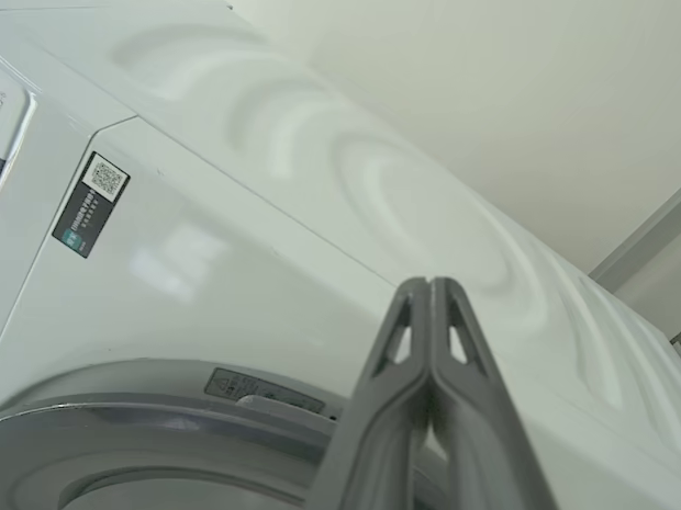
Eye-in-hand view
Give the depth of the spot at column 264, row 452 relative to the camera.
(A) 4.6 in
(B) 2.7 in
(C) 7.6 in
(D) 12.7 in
D
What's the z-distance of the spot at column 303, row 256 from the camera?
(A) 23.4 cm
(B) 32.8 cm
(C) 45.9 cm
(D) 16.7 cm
B
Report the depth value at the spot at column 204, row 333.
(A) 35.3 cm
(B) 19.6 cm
A
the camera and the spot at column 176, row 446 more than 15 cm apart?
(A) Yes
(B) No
A
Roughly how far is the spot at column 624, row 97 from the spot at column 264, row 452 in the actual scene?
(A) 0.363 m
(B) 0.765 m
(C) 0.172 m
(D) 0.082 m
B
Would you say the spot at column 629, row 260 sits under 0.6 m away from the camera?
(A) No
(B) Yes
A
